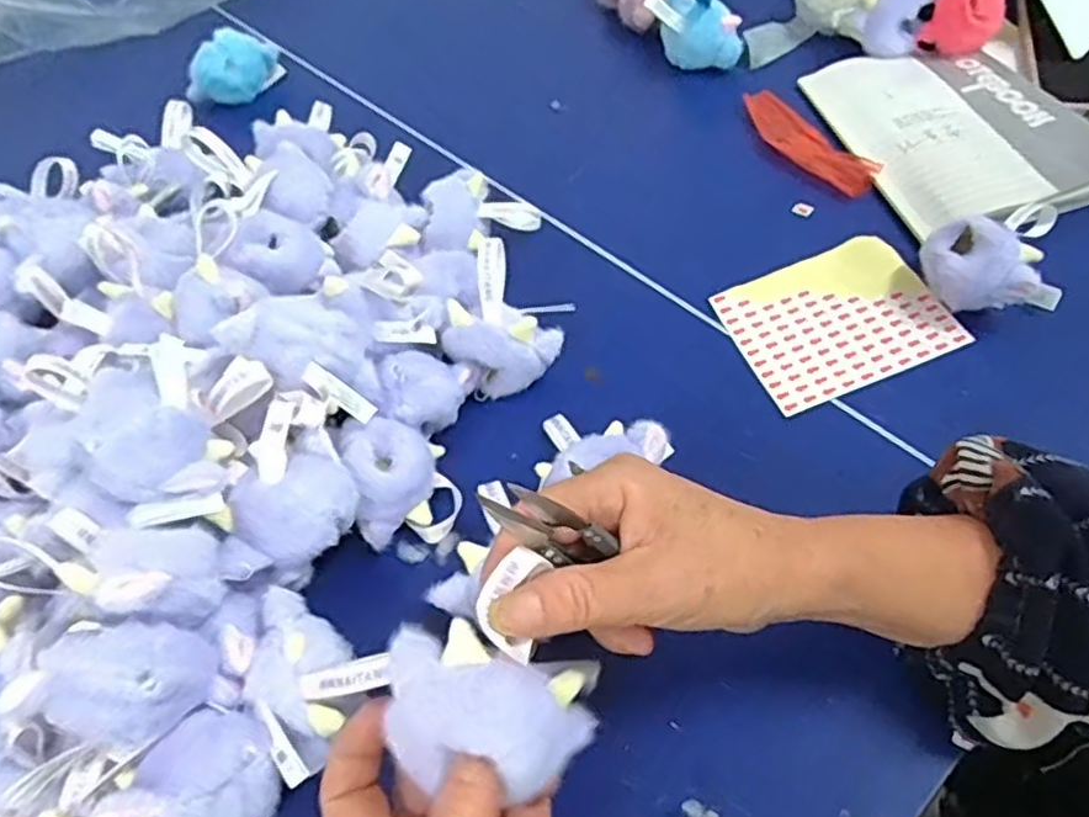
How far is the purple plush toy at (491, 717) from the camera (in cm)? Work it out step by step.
Edge pixels: (384, 717), (596, 718)
Actual span ≈ 7.1 cm
Span in the image = √((596 - 384)² + (718 - 717)²) = 212 px
Focal length ≈ 760 px
Distance = focal length × actual span / span in the image = 760 × 7.1 / 212 = 25.5 cm
